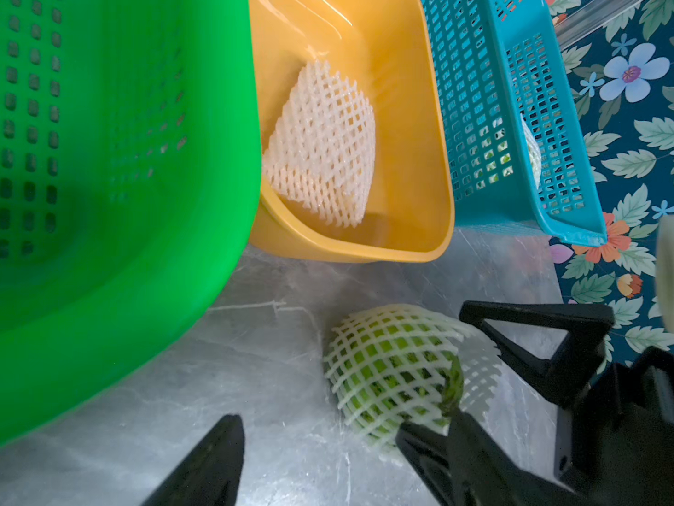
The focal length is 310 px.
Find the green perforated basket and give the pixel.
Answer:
(68, 272)

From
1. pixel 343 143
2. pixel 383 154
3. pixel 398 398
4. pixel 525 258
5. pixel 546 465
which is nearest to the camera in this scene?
pixel 398 398

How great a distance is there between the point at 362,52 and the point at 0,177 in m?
0.273

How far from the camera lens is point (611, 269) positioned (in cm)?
55.2

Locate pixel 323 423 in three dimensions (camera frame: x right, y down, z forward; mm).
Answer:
(-8, 101, 196)

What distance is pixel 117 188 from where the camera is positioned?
133mm

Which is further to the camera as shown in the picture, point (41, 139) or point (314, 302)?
point (314, 302)

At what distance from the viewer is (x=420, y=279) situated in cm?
29.2

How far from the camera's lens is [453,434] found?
0.088 m

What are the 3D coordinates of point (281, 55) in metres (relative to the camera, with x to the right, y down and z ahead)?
(-0.041, -0.139, 0.236)

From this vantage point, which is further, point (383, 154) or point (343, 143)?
point (383, 154)

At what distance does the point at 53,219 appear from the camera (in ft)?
0.448

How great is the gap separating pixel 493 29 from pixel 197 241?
293mm

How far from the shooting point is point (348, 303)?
228mm

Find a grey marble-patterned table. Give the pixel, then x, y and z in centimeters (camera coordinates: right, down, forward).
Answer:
(260, 358), at (-4.3, 5.7, 18.0)

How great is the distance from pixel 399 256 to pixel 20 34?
198 mm

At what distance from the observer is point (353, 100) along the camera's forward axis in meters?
0.226

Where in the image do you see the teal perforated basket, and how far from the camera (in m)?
[490,96], 0.262 m

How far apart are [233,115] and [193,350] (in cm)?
11.5

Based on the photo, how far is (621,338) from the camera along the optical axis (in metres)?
0.545
